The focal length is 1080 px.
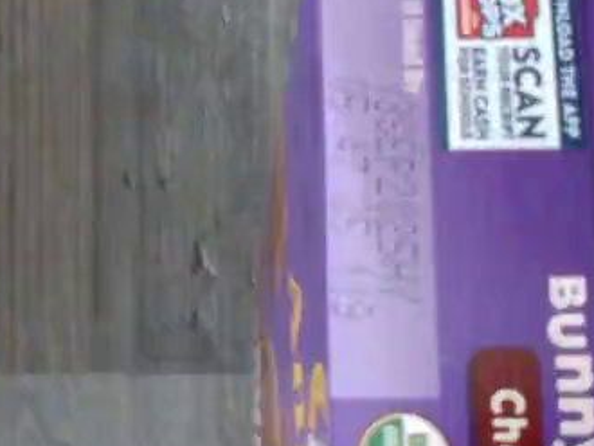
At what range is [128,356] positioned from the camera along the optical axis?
49.9cm

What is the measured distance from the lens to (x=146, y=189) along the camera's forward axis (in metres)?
0.501

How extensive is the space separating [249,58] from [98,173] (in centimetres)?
8.9

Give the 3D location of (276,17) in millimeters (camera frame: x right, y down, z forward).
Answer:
(-10, -96, 505)

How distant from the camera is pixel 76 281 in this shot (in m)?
0.499

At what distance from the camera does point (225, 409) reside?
0.499 metres

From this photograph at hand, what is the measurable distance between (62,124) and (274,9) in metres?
0.113

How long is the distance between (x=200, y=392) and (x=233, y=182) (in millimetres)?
98

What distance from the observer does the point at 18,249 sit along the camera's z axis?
0.499m

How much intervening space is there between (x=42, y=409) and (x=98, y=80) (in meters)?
0.155

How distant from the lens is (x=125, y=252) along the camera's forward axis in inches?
19.70

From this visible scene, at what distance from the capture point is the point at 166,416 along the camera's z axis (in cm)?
49.8

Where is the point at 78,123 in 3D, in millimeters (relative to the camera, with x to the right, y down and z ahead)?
(-102, -47, 502)

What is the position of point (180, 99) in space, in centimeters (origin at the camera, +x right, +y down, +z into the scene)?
(-5.4, -5.8, 50.3)

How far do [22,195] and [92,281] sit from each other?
0.052m

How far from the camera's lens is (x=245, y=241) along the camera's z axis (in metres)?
0.502

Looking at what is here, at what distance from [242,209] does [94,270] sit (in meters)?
0.074

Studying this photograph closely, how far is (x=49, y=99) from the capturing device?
501 mm
